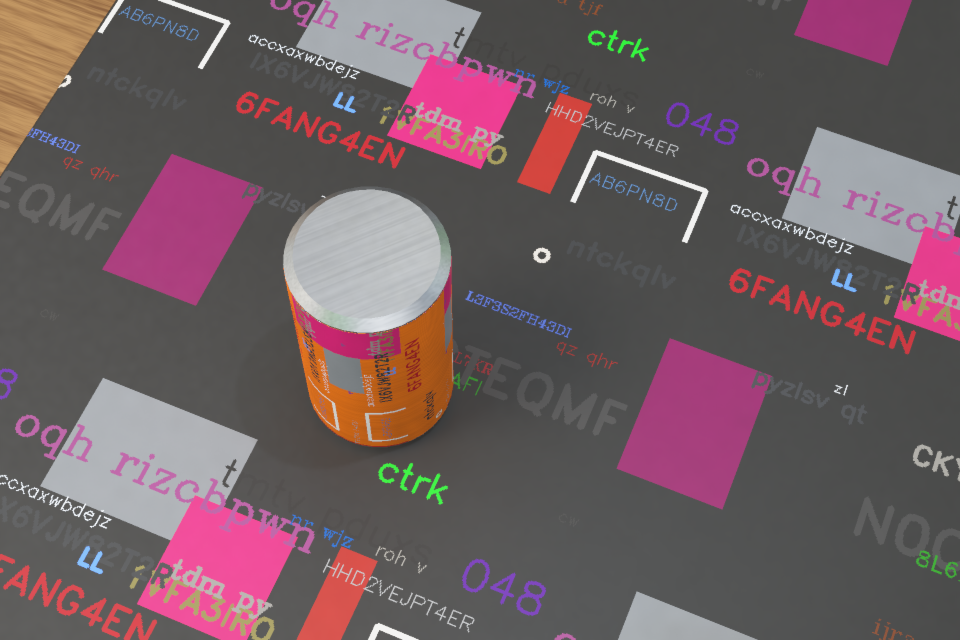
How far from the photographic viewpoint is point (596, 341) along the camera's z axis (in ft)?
2.469

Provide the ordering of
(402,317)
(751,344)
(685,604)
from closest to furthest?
(402,317) → (685,604) → (751,344)

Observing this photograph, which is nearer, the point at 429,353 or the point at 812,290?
the point at 429,353

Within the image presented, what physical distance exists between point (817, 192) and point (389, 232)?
25.4cm

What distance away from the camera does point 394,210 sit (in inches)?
25.27

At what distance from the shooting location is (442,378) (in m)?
0.698

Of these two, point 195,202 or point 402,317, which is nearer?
point 402,317

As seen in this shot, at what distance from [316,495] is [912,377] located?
27.8 centimetres

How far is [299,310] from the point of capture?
63.3cm

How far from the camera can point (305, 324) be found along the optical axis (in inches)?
25.17

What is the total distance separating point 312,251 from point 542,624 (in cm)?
19.1

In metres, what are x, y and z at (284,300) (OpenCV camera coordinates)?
(-0.092, -0.009, 0.761)

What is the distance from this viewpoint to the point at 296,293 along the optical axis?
0.628 metres

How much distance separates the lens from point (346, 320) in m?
0.621

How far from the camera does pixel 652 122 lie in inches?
31.84

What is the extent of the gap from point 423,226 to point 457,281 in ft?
0.425

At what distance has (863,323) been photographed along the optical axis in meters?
0.758

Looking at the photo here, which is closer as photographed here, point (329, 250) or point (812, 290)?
point (329, 250)

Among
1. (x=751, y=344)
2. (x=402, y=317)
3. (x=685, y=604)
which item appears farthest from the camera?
(x=751, y=344)

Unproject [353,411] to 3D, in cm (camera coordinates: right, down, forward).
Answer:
(-5.4, 3.9, 69.1)

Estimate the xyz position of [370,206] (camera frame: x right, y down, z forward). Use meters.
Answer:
(-0.043, -0.045, 0.643)

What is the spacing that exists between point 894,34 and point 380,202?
33.3 centimetres

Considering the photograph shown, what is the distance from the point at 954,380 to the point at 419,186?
0.269 metres
